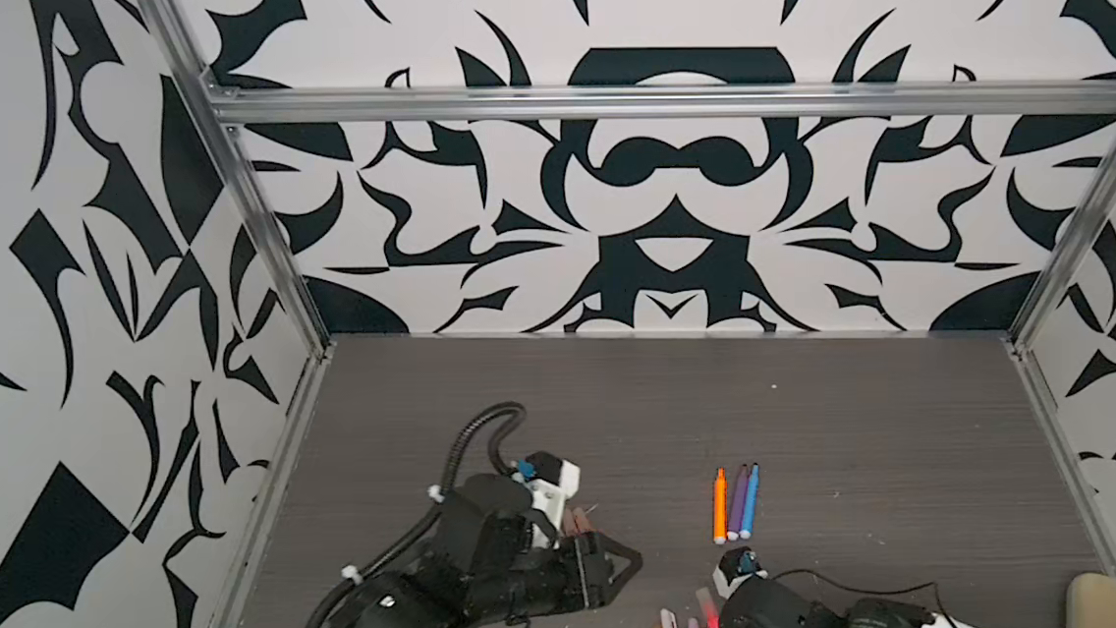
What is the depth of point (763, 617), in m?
0.60
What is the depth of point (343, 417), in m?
1.16
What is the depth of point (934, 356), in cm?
125.1
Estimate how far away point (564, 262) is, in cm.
116.0
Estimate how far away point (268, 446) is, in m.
1.15
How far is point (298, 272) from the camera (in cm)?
116.4
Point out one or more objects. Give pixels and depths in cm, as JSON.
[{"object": "blue highlighter pen", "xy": [753, 490], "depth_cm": 102.9}, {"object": "orange highlighter pen", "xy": [720, 478], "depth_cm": 104.6}, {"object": "purple highlighter pen", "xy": [737, 504], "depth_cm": 101.6}]
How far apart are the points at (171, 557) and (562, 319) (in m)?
0.65
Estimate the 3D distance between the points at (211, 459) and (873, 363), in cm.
100.6
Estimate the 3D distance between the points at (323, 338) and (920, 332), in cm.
101.8
